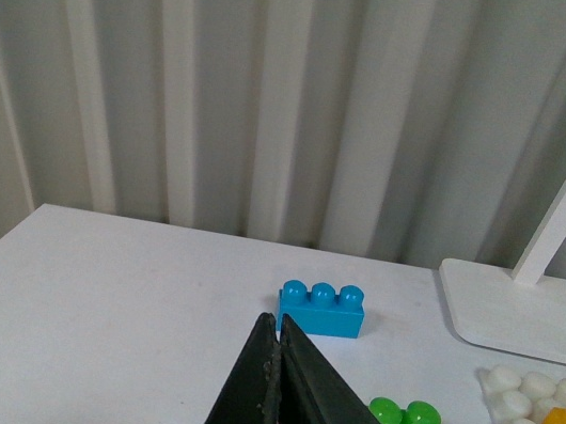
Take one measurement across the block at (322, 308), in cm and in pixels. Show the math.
Real size ≈ 9.6 cm
Endpoints: (278, 304), (363, 312)
Size in the image = √((363 − 278)² + (312 − 304)²) = 85 px
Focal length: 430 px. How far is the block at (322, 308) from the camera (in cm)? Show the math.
Depth = focal length × real size ÷ size in the image = 430 × 9.6 ÷ 85 = 48.6 cm
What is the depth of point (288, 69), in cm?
56.8
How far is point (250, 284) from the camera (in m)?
0.580
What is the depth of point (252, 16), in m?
0.572
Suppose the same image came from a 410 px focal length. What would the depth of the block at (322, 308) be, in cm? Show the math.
Depth = focal length × real size ÷ size in the image = 410 × 9.6 ÷ 85 = 46.3 cm
